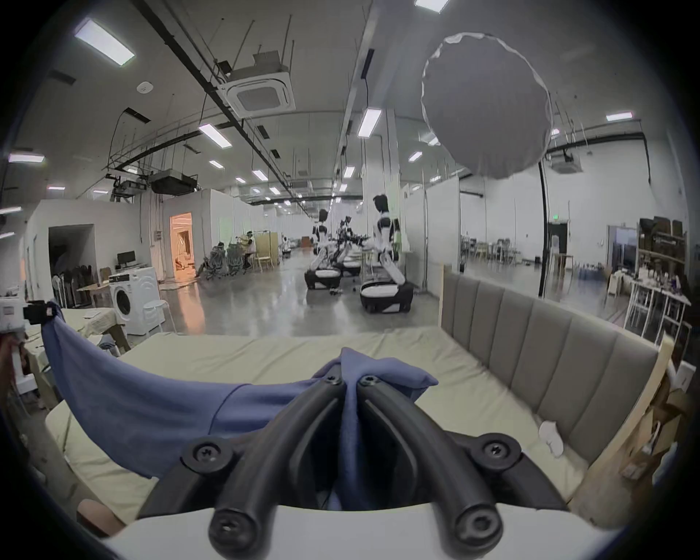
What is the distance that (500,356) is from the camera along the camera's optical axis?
2.136 feet

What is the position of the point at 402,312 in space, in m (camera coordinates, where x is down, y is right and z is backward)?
(0.442, 0.719, -2.761)

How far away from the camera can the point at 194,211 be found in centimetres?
590.6

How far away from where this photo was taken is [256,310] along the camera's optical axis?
3.10 metres

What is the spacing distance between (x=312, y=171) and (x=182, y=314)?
8308 mm

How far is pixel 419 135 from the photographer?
632.3 cm

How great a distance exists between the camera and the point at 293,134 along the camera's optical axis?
6525 millimetres

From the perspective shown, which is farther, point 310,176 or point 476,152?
point 310,176

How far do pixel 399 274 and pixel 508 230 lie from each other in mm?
8831

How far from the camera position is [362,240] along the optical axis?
2525 millimetres

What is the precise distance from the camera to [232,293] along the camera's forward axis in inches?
164.83

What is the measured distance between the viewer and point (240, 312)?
3.06 metres

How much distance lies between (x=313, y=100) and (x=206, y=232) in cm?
563.7

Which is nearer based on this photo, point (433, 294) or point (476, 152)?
point (476, 152)

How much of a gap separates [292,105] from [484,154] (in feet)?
10.69

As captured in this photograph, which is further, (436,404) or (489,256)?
(489,256)

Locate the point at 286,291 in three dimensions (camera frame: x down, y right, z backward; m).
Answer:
(0.229, -1.352, -4.271)

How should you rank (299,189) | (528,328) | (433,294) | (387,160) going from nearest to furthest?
(528,328) → (433,294) → (387,160) → (299,189)

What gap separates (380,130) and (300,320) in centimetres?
626.5

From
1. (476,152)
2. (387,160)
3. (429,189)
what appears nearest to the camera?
(476,152)

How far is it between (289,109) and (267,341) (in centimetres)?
365.7

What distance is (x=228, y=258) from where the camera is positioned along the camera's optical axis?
235.38 inches

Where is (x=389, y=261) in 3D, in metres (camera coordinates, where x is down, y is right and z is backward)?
(-0.258, 0.538, -2.762)
